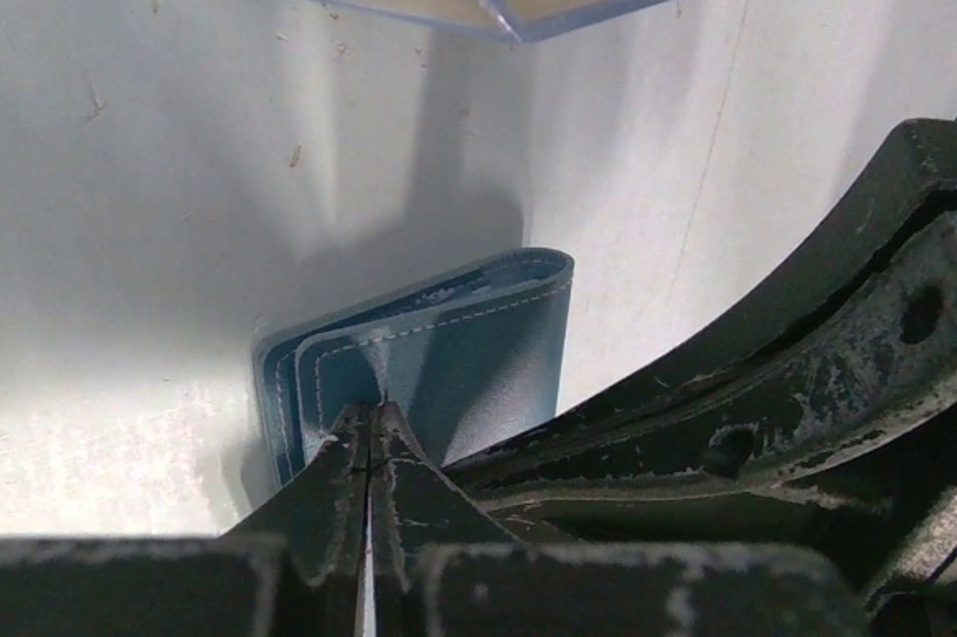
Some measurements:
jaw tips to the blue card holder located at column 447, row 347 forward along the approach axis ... 1.7 centimeters.
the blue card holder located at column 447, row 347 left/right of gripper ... Right.
